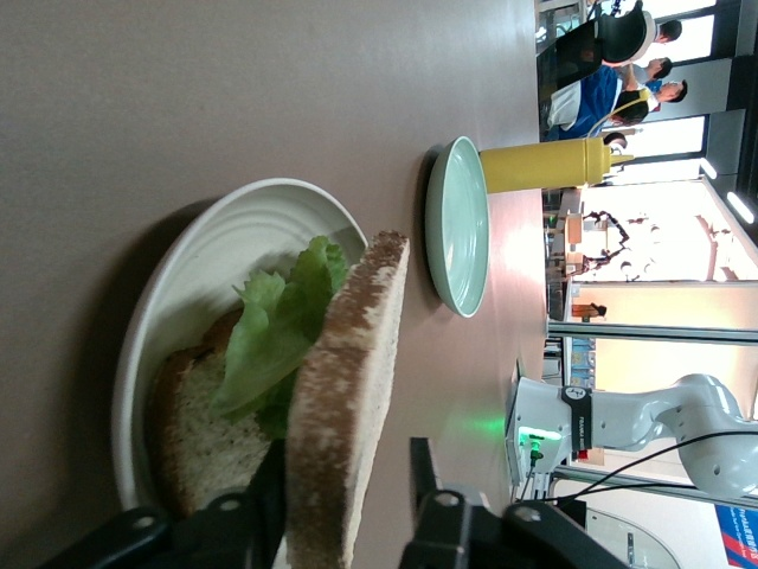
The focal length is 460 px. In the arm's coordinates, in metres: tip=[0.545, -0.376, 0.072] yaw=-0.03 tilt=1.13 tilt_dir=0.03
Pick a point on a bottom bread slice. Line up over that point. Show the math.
Bottom bread slice: at (196, 415)
Where the gripper would land: (221, 438)
Gap right in the picture ≈ -0.012 m
Gap up in the picture ≈ 0.014 m
Picture right, in the arm's axes = (cos(yaw), sin(yaw)) = (cos(-0.03), sin(-0.03)) = (1.000, -0.030)
Picture up, in the arm's axes = (-sin(yaw), cos(yaw)) = (0.030, 1.000)
Move = gap right * picture right + gap up * picture up = -0.012 * (1.000, -0.030) + 0.014 * (0.030, 1.000) = (-0.012, 0.014) m
Target = tip + move = (0.545, -0.376) + (-0.012, 0.014) = (0.533, -0.362) m
Length of the move = sqrt((-0.012)^2 + 0.014^2) = 0.018 m
Lined up before moving (within 0.02 m)? 0.018 < 0.02, so yes
